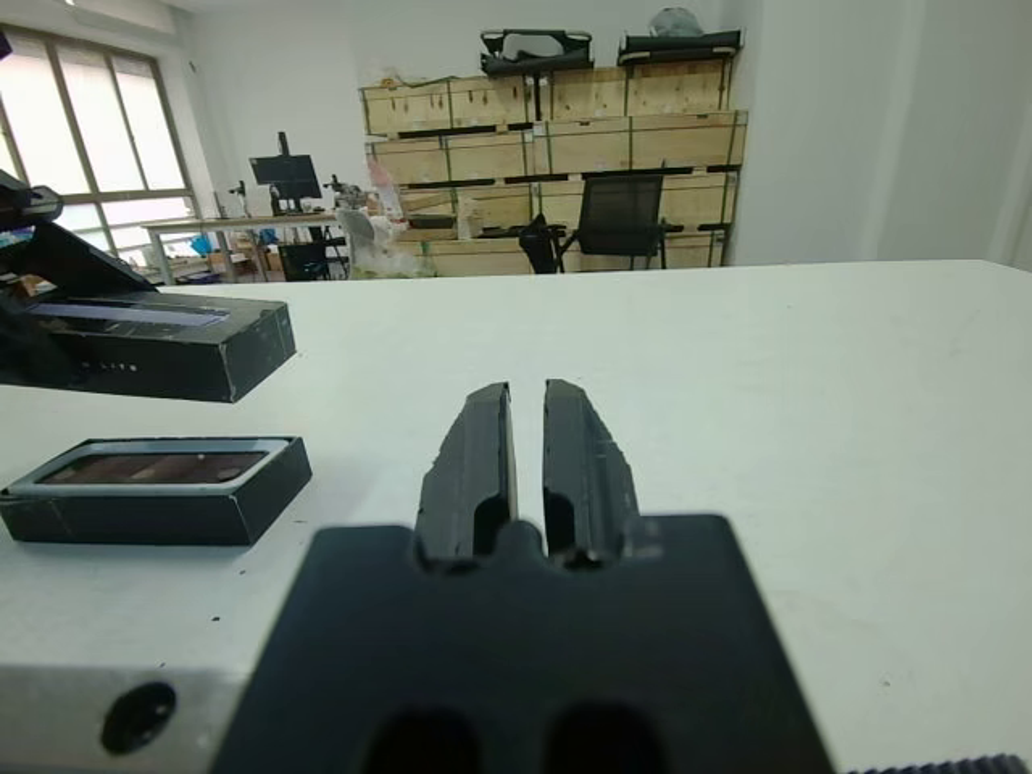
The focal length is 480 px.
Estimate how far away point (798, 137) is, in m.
2.164
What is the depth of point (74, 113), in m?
3.588
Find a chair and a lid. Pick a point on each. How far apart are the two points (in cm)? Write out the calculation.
Chair: at (621, 218), depth ≈ 236.6 cm
Lid: at (153, 342), depth ≈ 17.5 cm
Difference across the image ≈ 110.4 cm
Depth difference = 236.6 - 17.5 = 219.1 cm
Distance = √(difference across the image² + depth difference²) = √(110.4² + 219.1²) = 245.3 cm
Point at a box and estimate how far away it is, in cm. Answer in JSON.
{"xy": [153, 508], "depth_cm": 17.4}
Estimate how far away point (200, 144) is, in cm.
419.3
